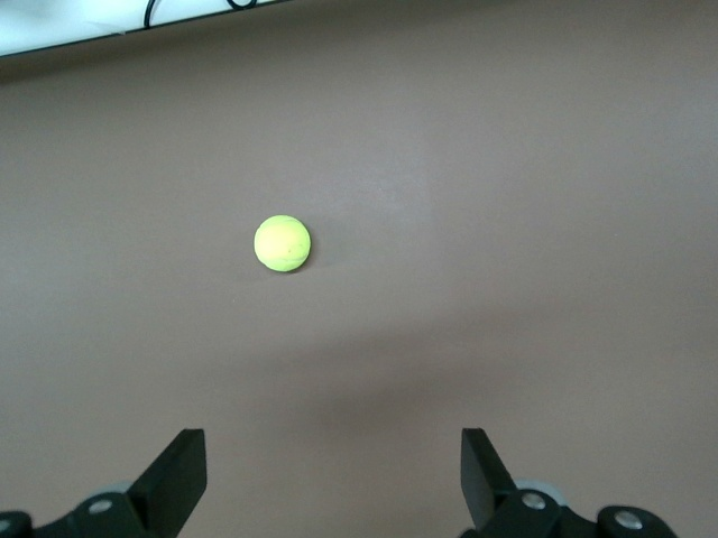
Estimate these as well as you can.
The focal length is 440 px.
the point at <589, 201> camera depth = 568 millimeters
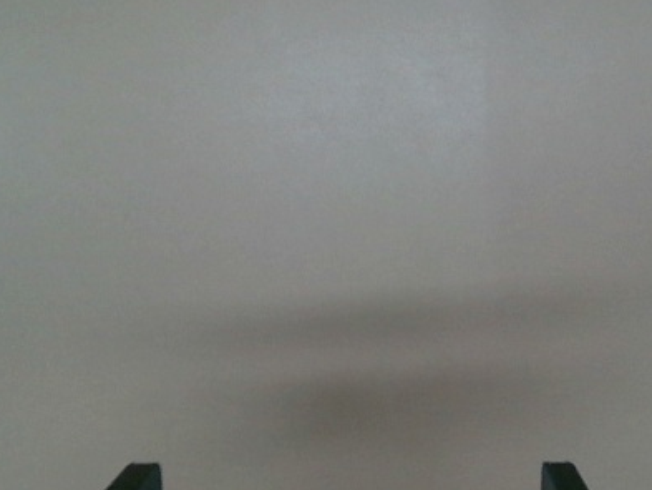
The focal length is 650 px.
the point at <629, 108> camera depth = 518 millimeters
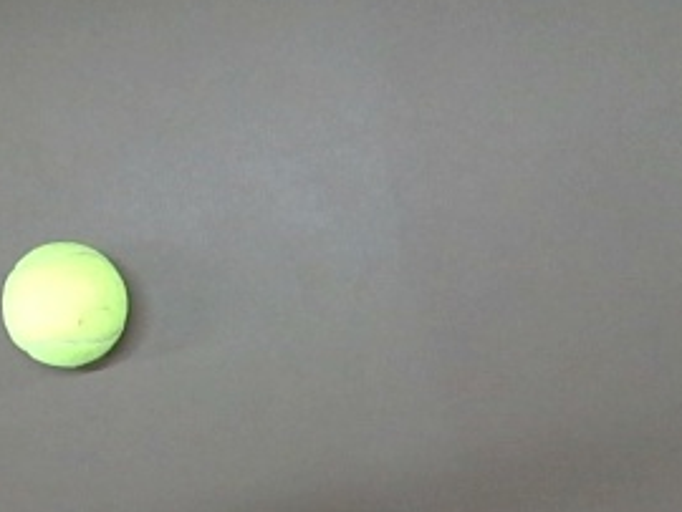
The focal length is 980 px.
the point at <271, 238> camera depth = 584 millimeters
